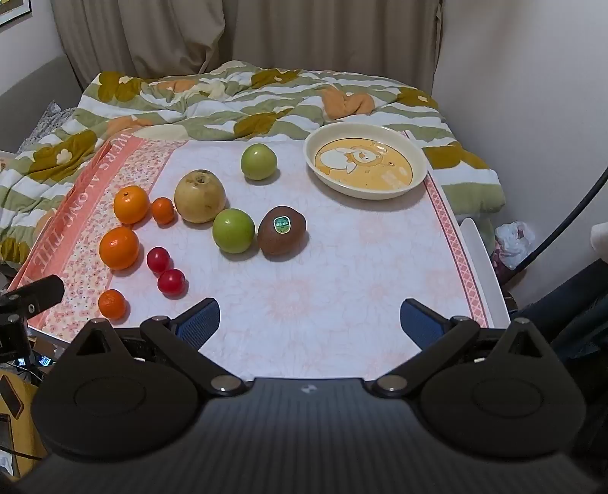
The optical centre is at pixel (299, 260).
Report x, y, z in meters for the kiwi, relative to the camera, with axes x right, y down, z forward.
-0.029, -0.004, 0.319
